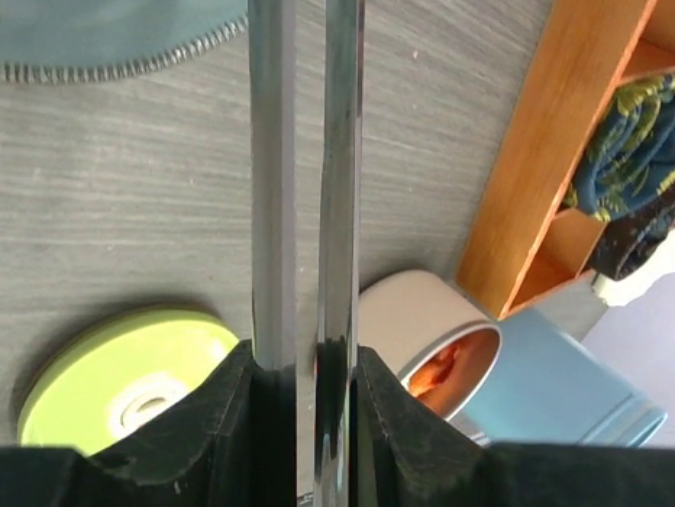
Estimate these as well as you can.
The picture puts point [597, 54] at a depth of 298 mm.
In this photo, of point [614, 0] and point [352, 96], the more distant one is point [614, 0].
A string stretched from point [597, 54] to point [503, 322] would measure 217 mm.
From where the picture was taken, point [503, 322] is about 450 mm away.
Point [220, 23] sits 180 mm from the camera.
The straight-line distance between point [477, 161] and point [614, 0] is 108 mm.
Of point [368, 190] and point [477, 161], nearest the camera position is point [368, 190].
